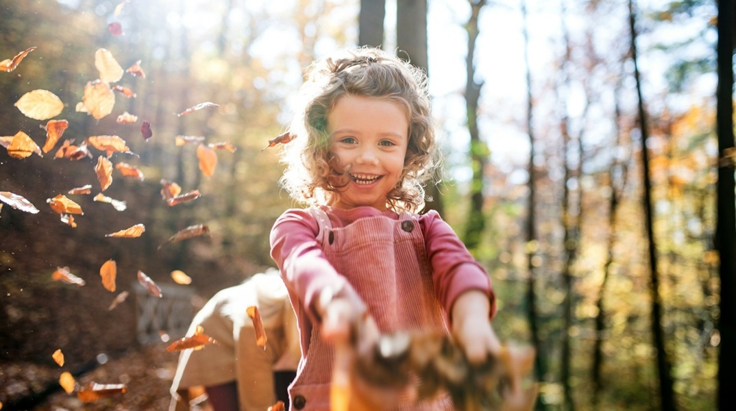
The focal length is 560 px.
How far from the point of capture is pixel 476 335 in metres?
1.35

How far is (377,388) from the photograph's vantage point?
1.18m

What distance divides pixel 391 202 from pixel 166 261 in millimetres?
14494

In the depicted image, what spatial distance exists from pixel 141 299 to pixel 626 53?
555 inches

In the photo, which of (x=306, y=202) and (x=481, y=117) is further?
(x=481, y=117)

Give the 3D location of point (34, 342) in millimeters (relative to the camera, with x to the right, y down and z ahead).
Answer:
(-5125, 2112, 8555)

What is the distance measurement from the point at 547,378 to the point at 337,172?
15.9 metres

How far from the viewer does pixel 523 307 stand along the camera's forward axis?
65.6 ft

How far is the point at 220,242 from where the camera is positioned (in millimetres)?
17250

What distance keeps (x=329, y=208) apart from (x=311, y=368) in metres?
0.57

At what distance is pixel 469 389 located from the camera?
4.03 feet

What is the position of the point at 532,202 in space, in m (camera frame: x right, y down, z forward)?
(4.69, -0.09, 15.90)

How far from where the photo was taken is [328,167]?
2.00m

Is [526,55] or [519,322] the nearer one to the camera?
[526,55]

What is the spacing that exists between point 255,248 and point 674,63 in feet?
39.1

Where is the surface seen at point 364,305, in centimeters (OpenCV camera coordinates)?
(-1, 24, 134)

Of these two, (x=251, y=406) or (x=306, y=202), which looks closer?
(x=306, y=202)

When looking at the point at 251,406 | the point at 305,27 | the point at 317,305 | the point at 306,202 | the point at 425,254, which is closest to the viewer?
the point at 317,305

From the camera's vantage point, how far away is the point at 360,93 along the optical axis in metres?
1.96

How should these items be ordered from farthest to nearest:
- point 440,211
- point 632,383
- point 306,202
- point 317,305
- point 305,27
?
point 632,383, point 305,27, point 440,211, point 306,202, point 317,305

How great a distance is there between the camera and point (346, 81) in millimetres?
2006

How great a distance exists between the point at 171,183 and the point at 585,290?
18718 mm

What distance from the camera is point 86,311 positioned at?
10.4 m
